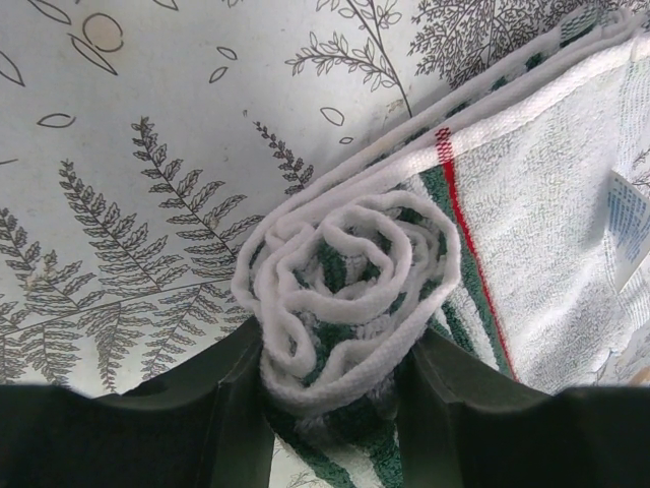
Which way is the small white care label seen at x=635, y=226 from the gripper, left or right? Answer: Right.
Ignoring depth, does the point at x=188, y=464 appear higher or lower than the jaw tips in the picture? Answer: Lower.
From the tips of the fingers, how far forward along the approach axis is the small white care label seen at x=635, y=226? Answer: 1.6 in.
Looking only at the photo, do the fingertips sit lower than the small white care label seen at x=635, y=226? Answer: Yes.
